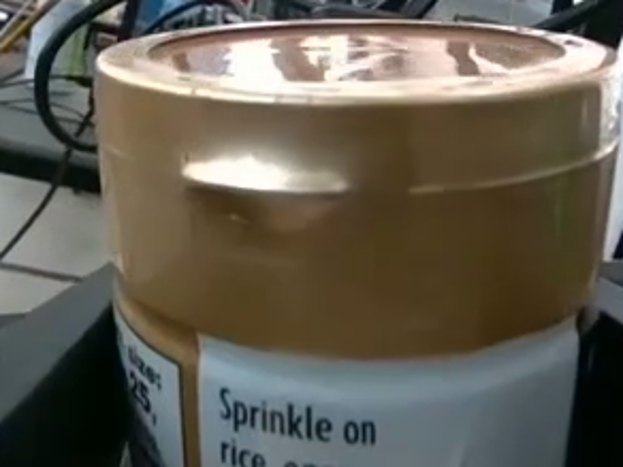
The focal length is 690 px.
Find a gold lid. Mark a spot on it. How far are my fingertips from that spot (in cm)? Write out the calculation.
Where the fingertips would meet: at (341, 285), depth ~ 11.0 cm
Gold lid: at (336, 154), depth ~ 5.3 cm
Forward = object depth - fingertip depth = 5.3 - 11.0 = -5.7 cm
Right of the fingertips ~ -0.6 cm
Down from the fingertips ~ -2.0 cm
Straight-line distance = sqrt(forward**2 + right**2 + down**2) = sqrt((-5.7)**2 + (-0.6)**2 + (-2.0)**2) = 6.1 cm
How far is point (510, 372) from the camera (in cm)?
6.4
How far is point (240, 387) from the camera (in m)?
0.062
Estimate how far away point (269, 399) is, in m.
0.061
